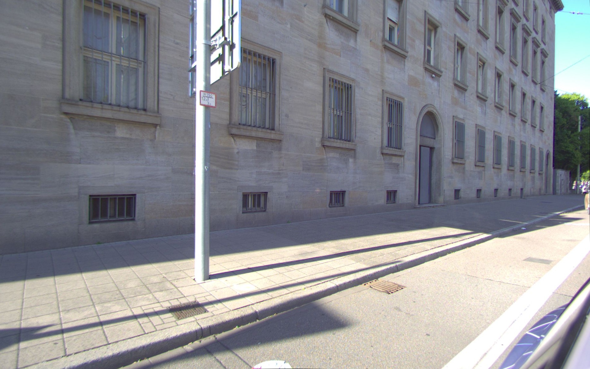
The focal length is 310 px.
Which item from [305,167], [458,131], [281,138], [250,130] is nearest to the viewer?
[250,130]

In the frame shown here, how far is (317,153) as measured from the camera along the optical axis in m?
9.66

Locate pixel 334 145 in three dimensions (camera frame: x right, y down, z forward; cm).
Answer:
(144, -112, 1010)

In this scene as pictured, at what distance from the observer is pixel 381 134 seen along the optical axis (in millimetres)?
11939

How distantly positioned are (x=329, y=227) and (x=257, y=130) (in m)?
3.15

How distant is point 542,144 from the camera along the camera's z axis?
95.4ft

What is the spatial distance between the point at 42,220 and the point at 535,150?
34358mm

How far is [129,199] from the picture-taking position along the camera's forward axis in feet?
20.7

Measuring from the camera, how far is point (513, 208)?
15.1m

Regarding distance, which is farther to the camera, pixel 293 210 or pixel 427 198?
pixel 427 198

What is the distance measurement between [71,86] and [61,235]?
2.58 meters

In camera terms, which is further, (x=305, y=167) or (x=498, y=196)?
(x=498, y=196)

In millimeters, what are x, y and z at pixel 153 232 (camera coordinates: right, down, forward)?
(-2925, 1045, 6465)

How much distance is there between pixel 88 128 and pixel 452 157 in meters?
16.2

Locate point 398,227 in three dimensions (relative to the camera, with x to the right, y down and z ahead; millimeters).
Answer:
(3094, 1281, 8820)

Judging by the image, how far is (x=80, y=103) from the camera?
5.55 metres

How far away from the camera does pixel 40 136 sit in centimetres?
528

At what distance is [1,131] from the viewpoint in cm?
496

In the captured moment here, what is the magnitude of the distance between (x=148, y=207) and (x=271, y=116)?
3.87m

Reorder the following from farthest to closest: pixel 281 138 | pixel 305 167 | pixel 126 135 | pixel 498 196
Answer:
1. pixel 498 196
2. pixel 305 167
3. pixel 281 138
4. pixel 126 135

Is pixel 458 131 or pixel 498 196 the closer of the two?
pixel 458 131

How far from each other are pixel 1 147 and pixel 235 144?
435 cm

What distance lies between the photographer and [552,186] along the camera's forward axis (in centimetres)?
3272
